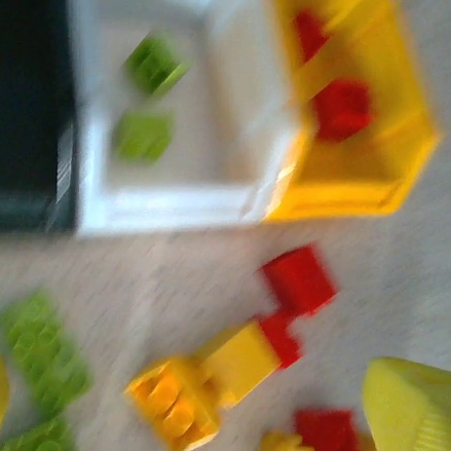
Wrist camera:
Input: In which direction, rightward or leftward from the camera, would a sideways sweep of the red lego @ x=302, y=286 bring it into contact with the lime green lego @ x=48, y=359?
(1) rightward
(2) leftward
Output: 2
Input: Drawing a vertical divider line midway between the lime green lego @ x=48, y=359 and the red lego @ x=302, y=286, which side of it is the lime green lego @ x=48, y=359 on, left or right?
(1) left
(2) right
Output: 1
